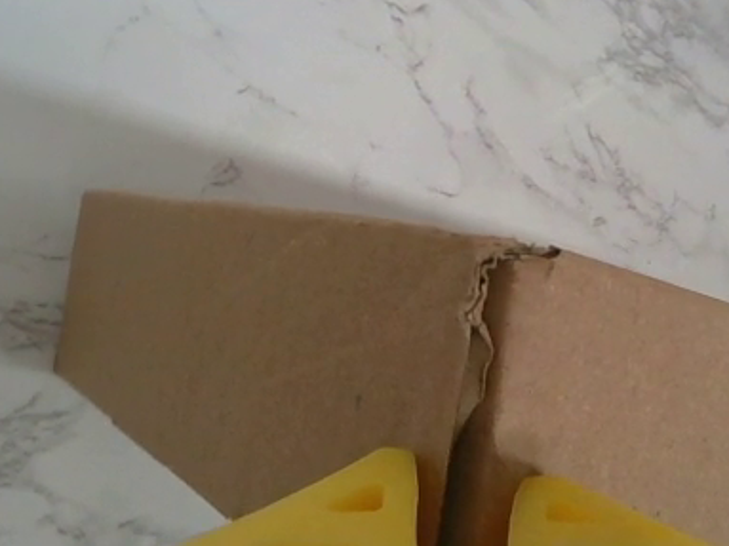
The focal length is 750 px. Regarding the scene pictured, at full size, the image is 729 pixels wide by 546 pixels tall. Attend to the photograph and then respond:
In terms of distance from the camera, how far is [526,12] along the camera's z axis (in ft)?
1.380

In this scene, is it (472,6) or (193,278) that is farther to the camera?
(472,6)

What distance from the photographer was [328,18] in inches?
12.55

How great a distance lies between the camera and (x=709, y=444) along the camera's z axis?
111 millimetres

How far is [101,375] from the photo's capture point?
0.596 ft

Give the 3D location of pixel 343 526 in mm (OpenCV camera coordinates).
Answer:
(-2, 25, 75)

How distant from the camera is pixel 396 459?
92 millimetres

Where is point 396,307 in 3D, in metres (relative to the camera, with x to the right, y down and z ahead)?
(0.004, 0.004, 0.095)

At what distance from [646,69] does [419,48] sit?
0.232m

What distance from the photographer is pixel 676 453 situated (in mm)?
105

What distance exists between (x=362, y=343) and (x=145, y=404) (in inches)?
2.94

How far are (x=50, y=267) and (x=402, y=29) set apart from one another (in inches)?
7.85

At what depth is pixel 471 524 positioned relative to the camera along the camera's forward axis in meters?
0.083

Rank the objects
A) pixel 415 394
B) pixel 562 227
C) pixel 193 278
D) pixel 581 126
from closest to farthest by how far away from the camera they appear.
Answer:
pixel 415 394
pixel 193 278
pixel 562 227
pixel 581 126

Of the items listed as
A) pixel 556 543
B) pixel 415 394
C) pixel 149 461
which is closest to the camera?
pixel 556 543

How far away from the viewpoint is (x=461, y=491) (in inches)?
3.34

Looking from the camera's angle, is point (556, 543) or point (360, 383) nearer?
point (556, 543)

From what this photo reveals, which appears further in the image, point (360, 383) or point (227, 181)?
point (227, 181)

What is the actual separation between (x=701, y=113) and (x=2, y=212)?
19.41 inches

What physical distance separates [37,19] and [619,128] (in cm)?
33.5

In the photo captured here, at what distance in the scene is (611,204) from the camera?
41.7 centimetres

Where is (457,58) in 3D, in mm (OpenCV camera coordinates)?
(47, -106, 367)

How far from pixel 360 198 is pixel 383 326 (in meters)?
0.204
